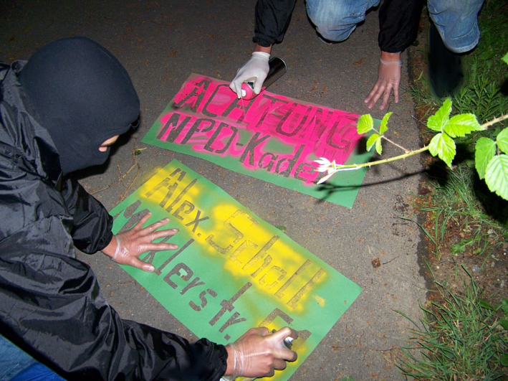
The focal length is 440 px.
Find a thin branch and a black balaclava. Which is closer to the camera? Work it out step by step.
Thin branch: pixel (378, 161), depth: about 65.1 cm
Black balaclava: pixel (80, 97), depth: about 75.5 cm
Comparison: 65.1 < 75.5
Closer to the camera: thin branch
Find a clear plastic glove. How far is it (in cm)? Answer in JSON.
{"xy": [139, 243], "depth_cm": 107.6}
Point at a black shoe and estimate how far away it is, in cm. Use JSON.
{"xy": [443, 66], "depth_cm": 126.5}
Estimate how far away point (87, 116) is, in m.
0.773
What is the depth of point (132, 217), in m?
1.141
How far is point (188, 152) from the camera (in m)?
1.224
